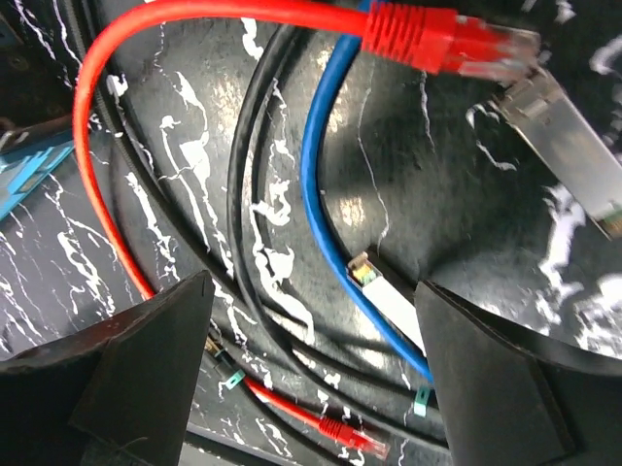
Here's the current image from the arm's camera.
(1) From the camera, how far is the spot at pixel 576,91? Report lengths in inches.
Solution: 4 in
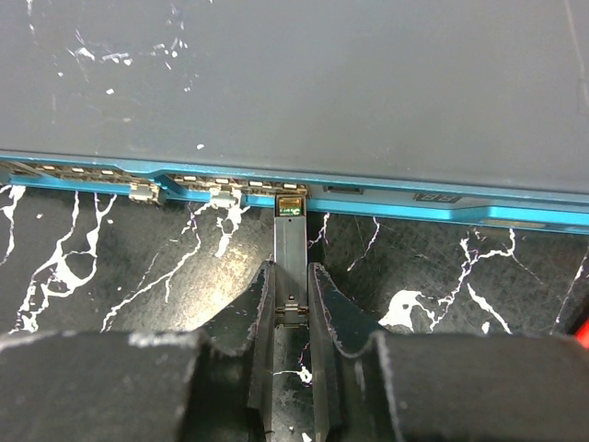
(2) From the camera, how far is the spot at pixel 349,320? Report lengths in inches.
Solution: 3 in
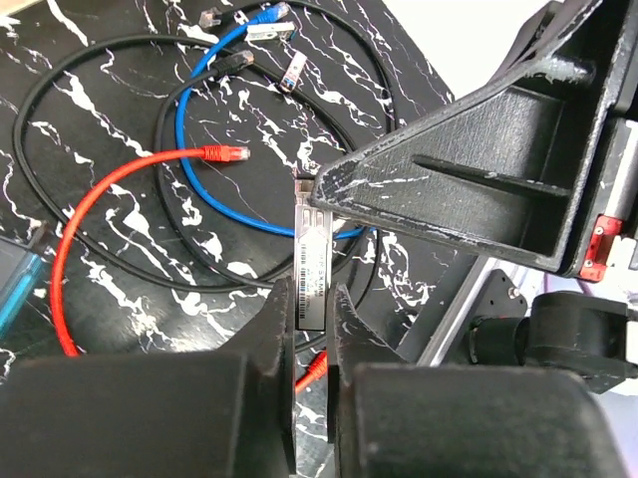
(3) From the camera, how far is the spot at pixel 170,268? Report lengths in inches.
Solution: 12 in
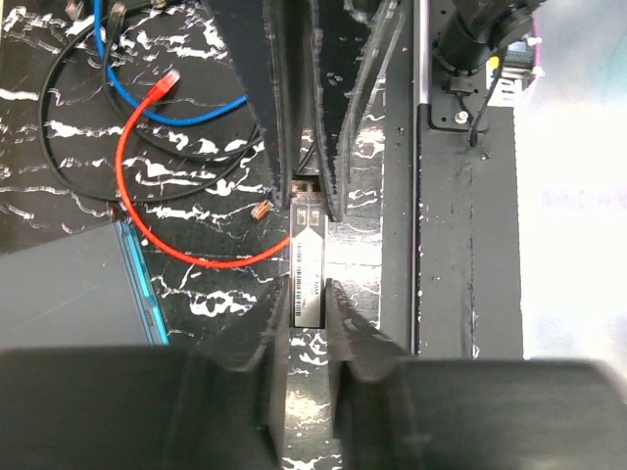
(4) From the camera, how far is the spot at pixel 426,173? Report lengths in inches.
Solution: 17 in
